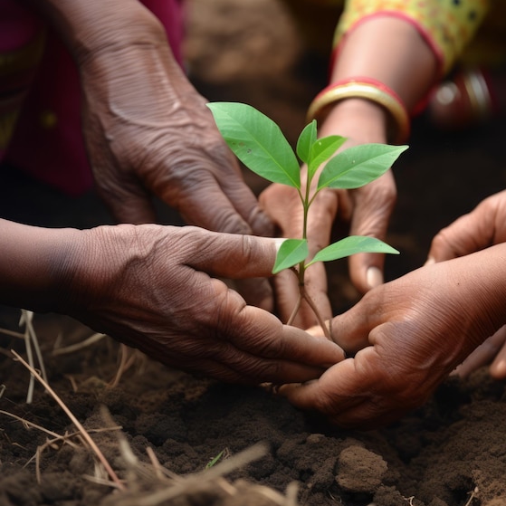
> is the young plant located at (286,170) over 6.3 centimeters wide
Yes
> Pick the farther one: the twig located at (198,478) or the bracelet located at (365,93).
The bracelet
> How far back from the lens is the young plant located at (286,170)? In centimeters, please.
~64.4 centimeters
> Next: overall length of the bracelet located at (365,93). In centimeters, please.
~6.9 centimeters
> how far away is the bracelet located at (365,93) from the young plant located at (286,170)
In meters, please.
~0.201 meters
